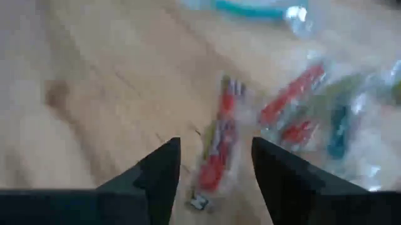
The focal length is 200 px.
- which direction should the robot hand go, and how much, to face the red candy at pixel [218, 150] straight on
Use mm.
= left: 0, down: 6
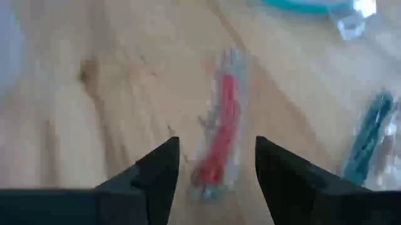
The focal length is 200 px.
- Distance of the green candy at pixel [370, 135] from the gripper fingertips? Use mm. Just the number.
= 108
